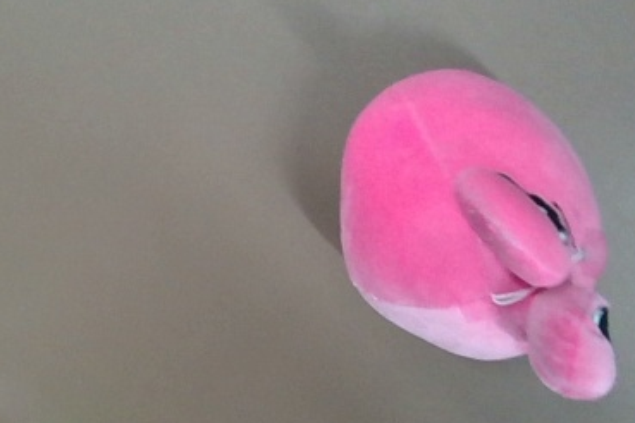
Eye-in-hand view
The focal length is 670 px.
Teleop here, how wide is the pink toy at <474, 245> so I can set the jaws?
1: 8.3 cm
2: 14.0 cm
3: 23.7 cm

2: 14.0 cm

